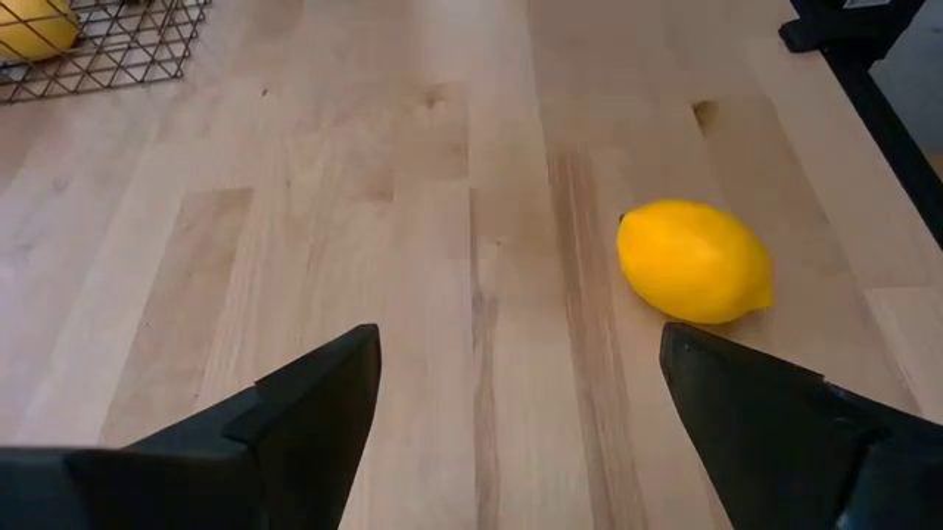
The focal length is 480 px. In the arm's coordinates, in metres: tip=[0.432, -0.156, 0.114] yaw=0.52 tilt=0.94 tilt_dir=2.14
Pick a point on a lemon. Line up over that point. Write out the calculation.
Lemon: pixel (693, 255)
Going straight down, the gripper lands at: (520, 461)
Error right in the picture ~ 0.075 m
Error up in the picture ~ 0.069 m
Picture right, in the arm's axes = (cos(yaw), sin(yaw)) = (cos(0.52), sin(0.52)) = (0.868, 0.497)
Picture up, in the arm's axes = (-sin(yaw), cos(yaw)) = (-0.497, 0.868)
Move = error right * picture right + error up * picture up = 0.075 * (0.868, 0.497) + 0.069 * (-0.497, 0.868) = (0.031, 0.097) m
Target = tip + move = (0.432, -0.156) + (0.031, 0.097) = (0.463, -0.059) m
Length of the move = sqrt(0.031**2 + 0.097**2) = 0.102 m
Lined up before moving (within 0.02 m)? 0.102 >= 0.02, so no
